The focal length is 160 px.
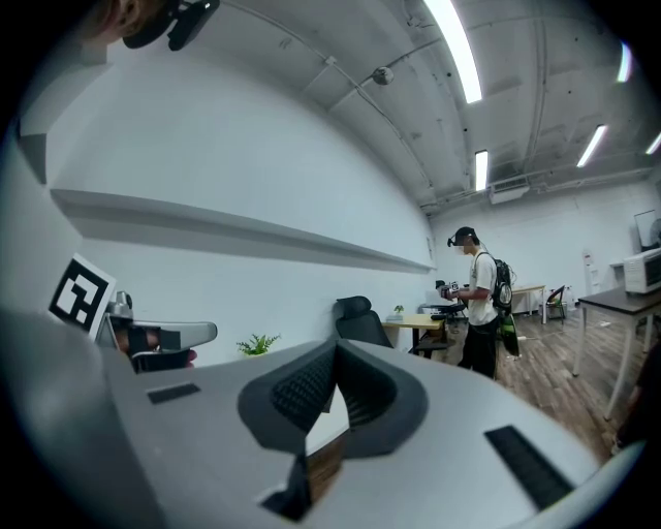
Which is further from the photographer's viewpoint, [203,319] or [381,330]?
[381,330]

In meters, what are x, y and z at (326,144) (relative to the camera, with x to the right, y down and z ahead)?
(-0.073, -1.111, 1.263)

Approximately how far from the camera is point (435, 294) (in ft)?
8.256

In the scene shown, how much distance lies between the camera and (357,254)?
1.543 metres

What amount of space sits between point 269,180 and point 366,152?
1.762m

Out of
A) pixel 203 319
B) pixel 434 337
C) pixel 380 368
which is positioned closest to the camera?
pixel 380 368

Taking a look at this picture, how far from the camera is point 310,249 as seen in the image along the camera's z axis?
1.118m

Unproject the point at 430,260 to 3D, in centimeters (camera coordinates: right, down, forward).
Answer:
(233.5, -2.8, 346.7)

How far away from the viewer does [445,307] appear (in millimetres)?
2303

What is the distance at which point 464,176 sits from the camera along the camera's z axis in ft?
8.487

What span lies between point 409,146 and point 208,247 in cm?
299.6

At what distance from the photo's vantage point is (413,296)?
259.5 cm

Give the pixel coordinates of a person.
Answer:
[479, 301]

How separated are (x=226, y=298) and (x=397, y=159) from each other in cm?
302.4

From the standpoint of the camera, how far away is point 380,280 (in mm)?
1796

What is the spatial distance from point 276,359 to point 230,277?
2.640ft

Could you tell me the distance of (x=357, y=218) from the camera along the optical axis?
53.76 inches

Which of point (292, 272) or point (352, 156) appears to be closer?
point (292, 272)
